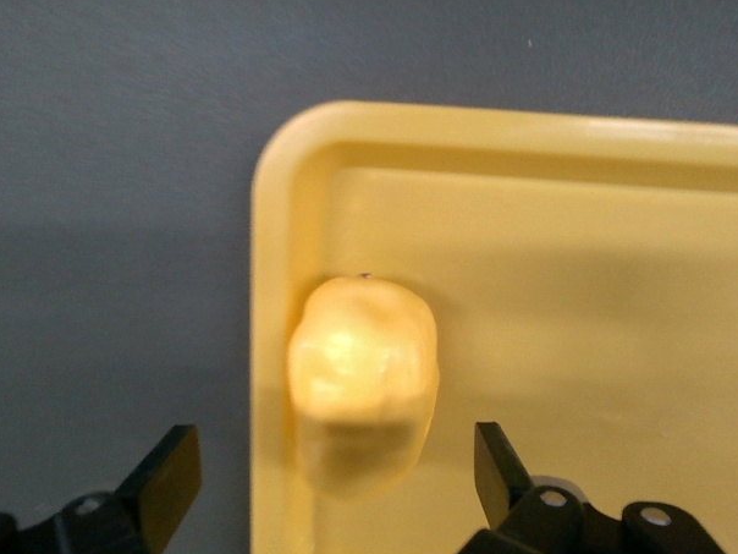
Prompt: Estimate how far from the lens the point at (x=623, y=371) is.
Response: Approximately 219 mm

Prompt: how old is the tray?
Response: can't tell from the photo

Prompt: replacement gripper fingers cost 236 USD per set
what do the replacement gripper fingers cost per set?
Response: 236 USD

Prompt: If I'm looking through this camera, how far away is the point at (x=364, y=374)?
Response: Approximately 181 mm

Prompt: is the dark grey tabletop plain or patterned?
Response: plain, no pattern

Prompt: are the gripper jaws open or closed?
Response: The gripper jaws are open, with a wide gap between them.

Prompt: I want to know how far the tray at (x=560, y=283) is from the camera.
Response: Approximately 212 mm

